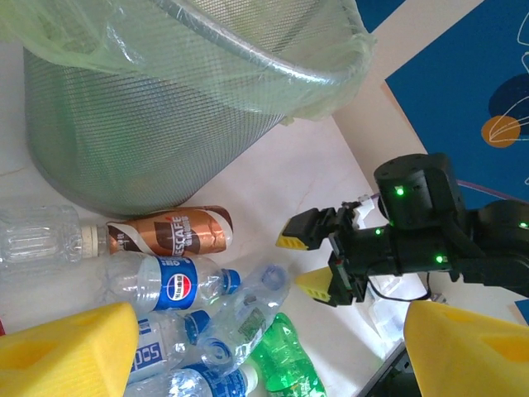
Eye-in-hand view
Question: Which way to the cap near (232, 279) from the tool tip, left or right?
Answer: To center on the cap near (232, 279), the arm must translate left.

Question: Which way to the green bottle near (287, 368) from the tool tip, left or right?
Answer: To center on the green bottle near (287, 368), the arm must translate right.

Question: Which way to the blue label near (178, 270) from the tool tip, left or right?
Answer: To center on the blue label near (178, 270), the arm must translate left.

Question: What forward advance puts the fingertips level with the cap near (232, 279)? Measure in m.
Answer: Projected onto the approach axis, the distance from the fingertips to the cap near (232, 279) comes to 0.240 m.

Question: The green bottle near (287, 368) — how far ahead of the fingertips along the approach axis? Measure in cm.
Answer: The along-axis distance from the fingertips to the green bottle near (287, 368) works out to 17.4 cm.

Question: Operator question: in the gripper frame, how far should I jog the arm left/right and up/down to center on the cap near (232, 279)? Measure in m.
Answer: To center the cap near (232, 279) on the tool axis, the gripper moves 0.042 m left and 0.184 m down.

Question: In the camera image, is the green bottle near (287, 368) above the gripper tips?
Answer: No.

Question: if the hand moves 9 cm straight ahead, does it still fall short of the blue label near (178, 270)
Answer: yes

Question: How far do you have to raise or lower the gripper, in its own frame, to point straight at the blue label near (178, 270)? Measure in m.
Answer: The TCP, moving up or down in gripper coordinates to center on the blue label near (178, 270), needs to go 0.138 m down.

